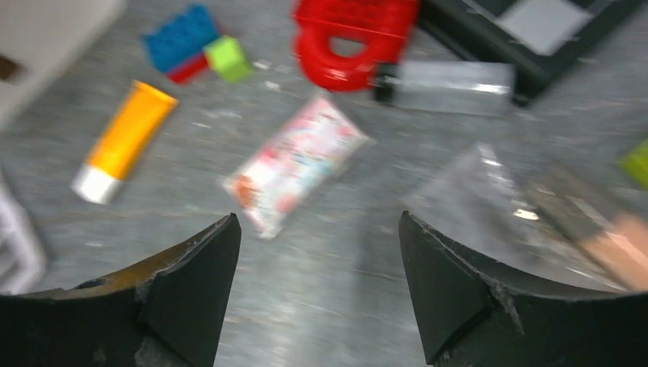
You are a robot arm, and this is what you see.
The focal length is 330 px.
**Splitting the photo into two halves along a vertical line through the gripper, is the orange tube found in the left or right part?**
left

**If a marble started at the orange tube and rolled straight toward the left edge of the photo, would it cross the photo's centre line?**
no

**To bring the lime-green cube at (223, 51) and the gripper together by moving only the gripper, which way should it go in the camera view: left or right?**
left

